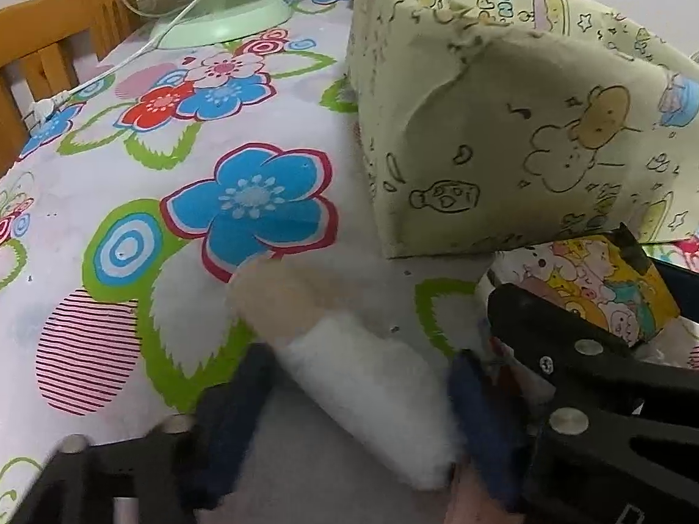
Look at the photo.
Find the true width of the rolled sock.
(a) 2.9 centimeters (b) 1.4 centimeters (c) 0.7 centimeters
a
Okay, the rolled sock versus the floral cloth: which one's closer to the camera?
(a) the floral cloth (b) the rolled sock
b
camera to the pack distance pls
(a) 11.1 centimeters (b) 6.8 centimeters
a
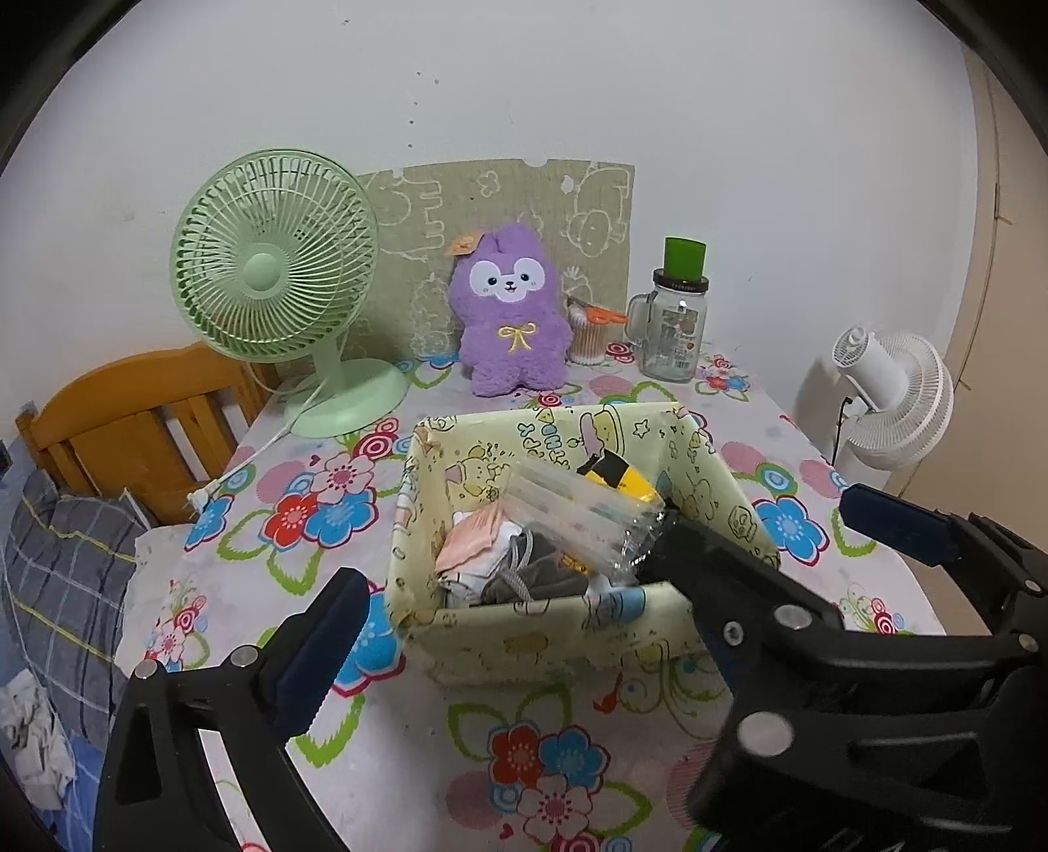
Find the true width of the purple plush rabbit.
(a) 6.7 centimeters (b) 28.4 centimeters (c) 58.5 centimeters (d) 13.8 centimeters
d
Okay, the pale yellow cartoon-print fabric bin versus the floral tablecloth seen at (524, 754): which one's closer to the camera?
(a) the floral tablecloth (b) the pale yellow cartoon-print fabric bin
b
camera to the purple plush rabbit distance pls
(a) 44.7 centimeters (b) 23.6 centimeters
a
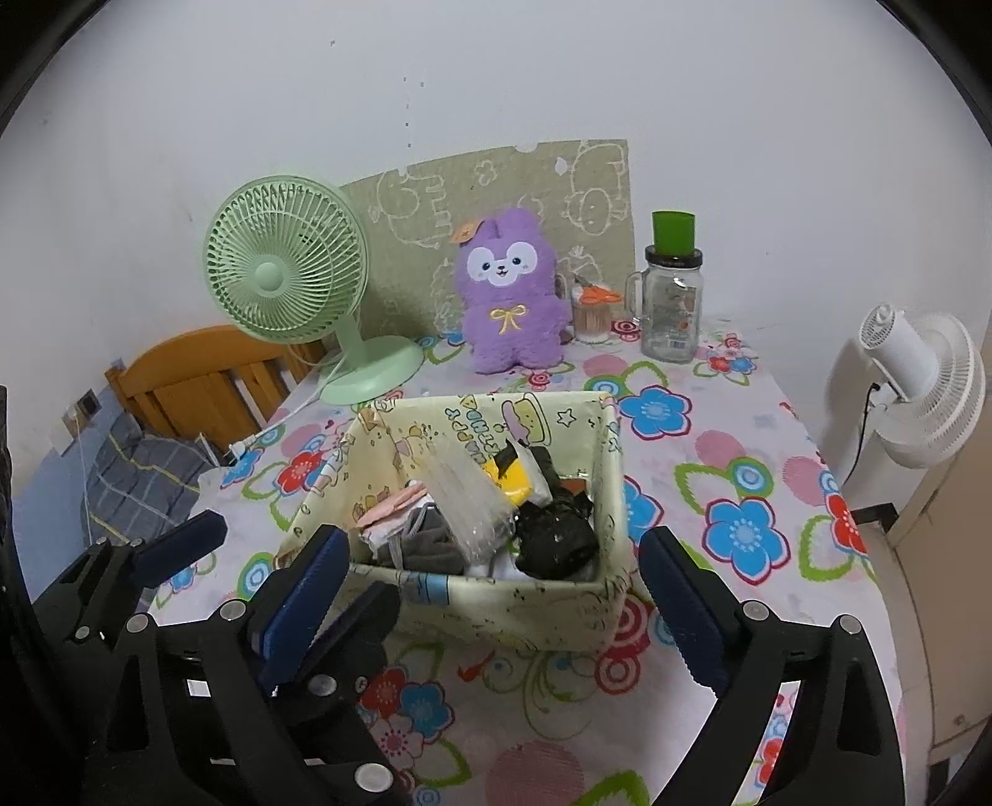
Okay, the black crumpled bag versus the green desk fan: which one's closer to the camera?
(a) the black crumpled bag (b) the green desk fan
a
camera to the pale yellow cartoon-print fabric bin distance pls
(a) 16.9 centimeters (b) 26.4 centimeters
a
